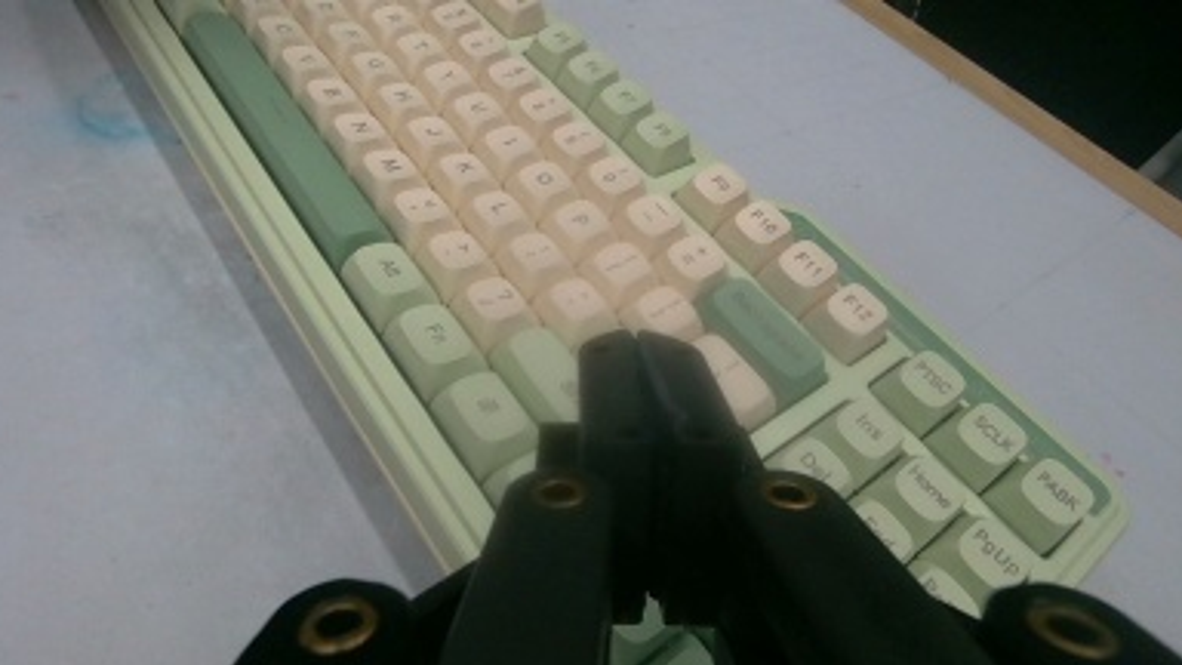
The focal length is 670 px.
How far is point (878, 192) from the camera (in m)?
0.296
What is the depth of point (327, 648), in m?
0.057
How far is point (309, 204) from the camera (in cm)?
17.9
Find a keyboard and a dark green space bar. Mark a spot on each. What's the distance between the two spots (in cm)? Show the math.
Keyboard: pixel (487, 213), depth ≈ 18.7 cm
Dark green space bar: pixel (343, 223), depth ≈ 17.5 cm
Gap across the image ≈ 3.7 cm
Depth gap = 18.7 − 17.5 = 1.2 cm
Straight-line distance = √(gap across the image² + depth gap²) = √(3.7² + 1.2²) = 3.9 cm
